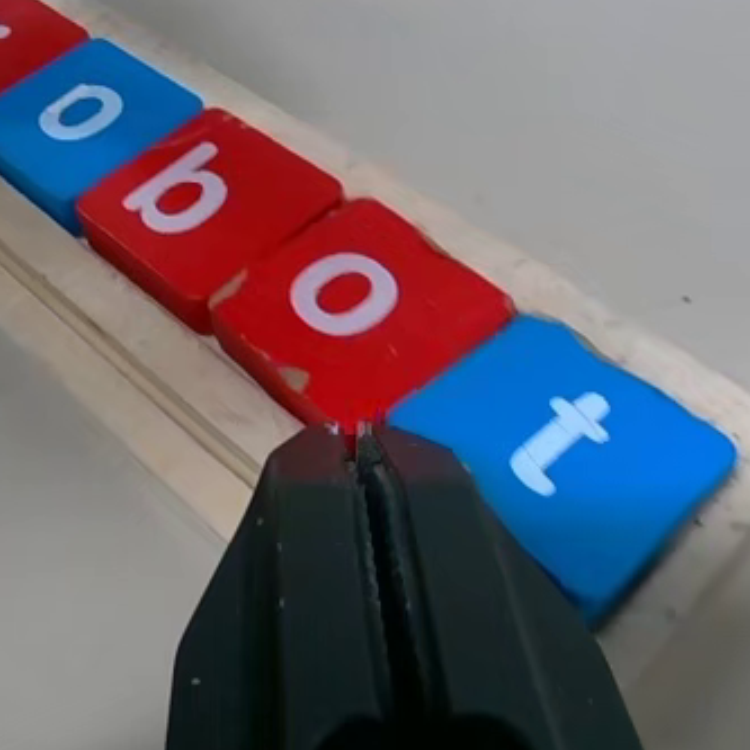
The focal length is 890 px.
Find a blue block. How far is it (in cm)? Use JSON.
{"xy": [595, 465], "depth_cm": 10.6}
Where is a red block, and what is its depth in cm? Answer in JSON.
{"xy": [215, 194], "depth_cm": 13.6}
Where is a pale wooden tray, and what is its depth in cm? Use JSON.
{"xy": [161, 384], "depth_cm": 12.8}
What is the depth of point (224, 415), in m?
0.123
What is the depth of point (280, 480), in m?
0.081
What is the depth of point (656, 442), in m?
0.109
